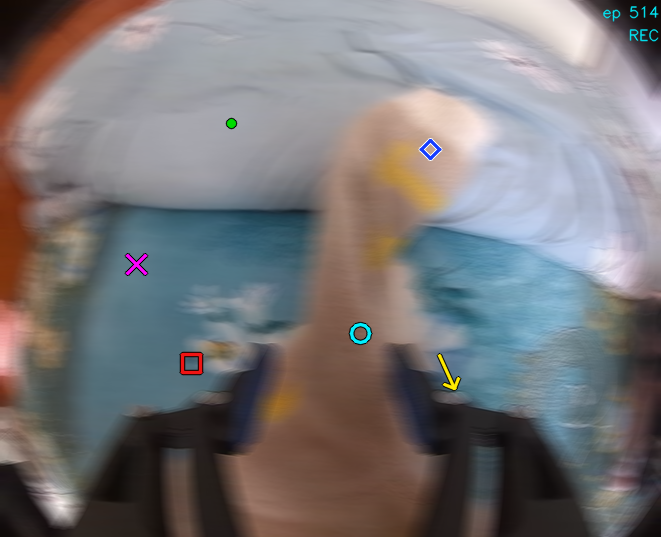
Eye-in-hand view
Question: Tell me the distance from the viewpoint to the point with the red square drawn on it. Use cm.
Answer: 19 cm.

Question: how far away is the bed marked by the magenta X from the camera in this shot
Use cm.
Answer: 23 cm.

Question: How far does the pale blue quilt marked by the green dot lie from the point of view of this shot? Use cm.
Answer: 21 cm.

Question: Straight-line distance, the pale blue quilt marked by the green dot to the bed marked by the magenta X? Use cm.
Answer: 19 cm.

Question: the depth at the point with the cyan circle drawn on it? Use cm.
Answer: 11 cm.

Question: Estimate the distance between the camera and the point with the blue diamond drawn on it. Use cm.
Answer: 16 cm.

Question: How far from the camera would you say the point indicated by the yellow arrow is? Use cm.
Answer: 17 cm.

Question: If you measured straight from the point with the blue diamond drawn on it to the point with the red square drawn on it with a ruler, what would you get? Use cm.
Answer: 26 cm.

